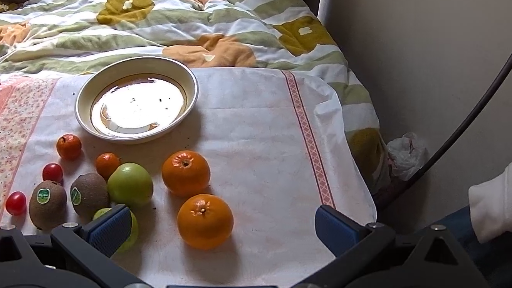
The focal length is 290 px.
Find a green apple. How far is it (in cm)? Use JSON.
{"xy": [130, 183], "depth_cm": 32.2}
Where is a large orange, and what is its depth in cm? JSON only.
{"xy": [205, 219], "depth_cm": 29.1}
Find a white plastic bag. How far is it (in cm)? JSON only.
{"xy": [406, 152], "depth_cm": 75.0}
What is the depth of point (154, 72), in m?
0.509
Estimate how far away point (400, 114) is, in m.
0.856
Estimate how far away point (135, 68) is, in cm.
50.4
